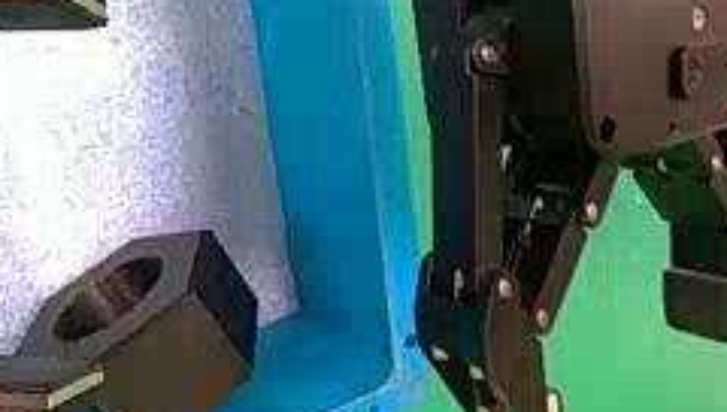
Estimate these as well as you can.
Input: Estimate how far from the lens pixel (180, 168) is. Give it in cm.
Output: 31.3cm
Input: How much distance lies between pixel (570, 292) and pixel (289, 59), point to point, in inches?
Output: 12.2in
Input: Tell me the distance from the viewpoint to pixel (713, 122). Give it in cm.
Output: 14.7cm
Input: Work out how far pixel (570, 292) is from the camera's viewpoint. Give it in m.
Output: 0.502m
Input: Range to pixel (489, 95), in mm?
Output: 136mm
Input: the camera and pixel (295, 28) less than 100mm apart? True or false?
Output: false
